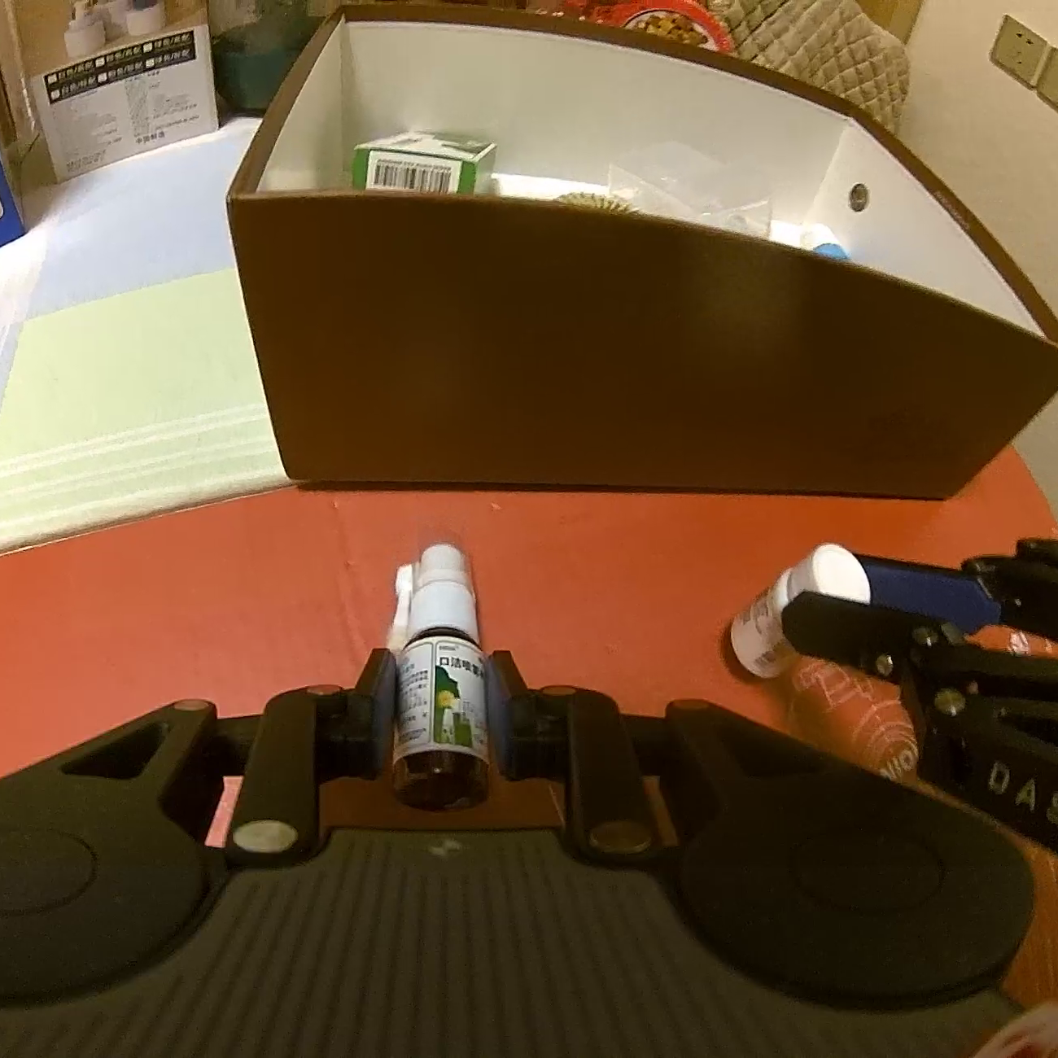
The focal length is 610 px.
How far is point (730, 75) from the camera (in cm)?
26.8
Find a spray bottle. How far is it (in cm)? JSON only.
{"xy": [441, 740], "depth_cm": 11.7}
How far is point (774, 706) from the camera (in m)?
0.19
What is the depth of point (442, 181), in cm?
23.7
